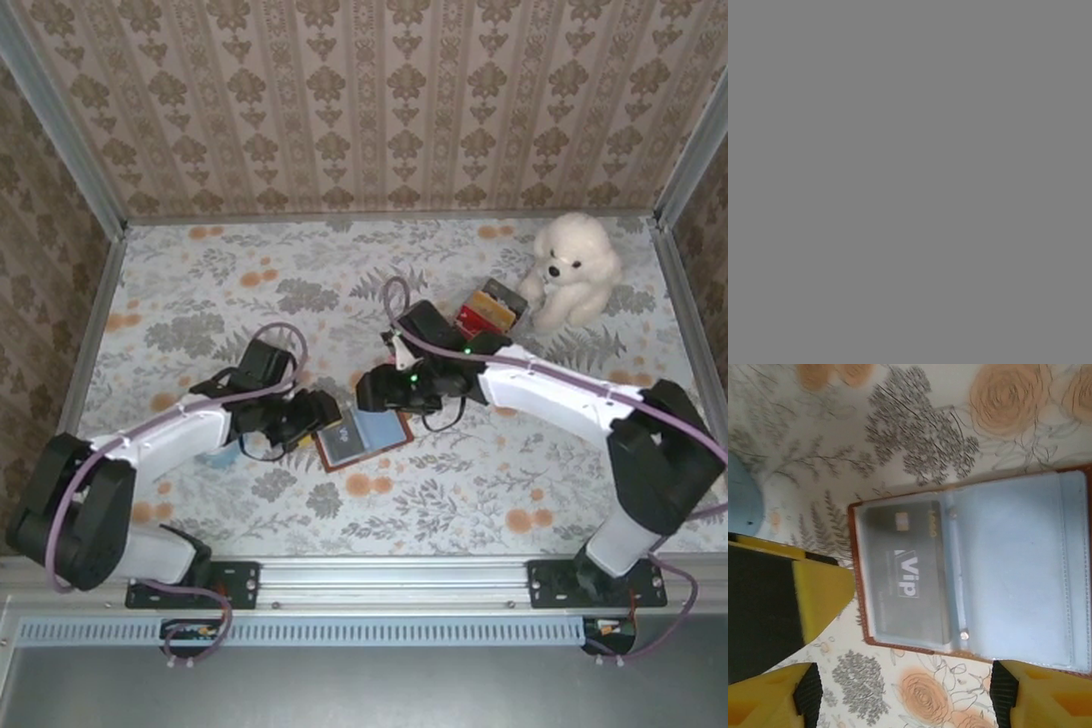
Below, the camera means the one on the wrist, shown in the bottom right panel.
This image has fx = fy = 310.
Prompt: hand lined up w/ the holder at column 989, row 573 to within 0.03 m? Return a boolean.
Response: false

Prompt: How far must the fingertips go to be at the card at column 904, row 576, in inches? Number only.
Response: 4.2

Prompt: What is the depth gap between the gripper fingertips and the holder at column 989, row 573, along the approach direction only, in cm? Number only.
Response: 7.8

